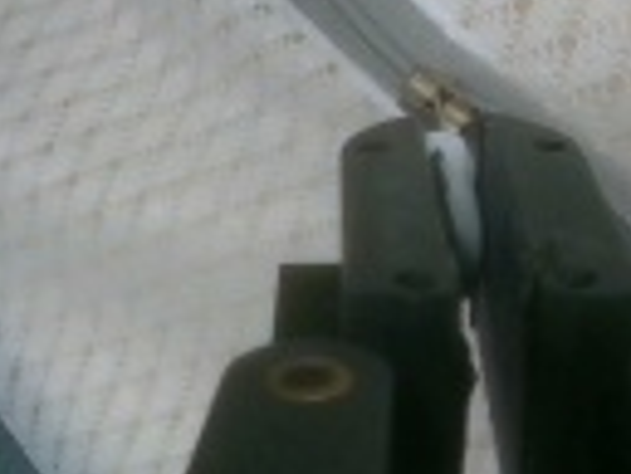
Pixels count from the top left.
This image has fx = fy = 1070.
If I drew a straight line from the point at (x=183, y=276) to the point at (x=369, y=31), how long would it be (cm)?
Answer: 4.5 cm or so.
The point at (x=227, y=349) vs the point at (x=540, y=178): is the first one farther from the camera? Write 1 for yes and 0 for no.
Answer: 1
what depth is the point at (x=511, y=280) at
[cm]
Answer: About 8.3 cm from the camera.
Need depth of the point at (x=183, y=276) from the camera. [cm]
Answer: 15.9 cm from the camera.
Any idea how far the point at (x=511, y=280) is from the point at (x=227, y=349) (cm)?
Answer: Close to 8.0 cm.
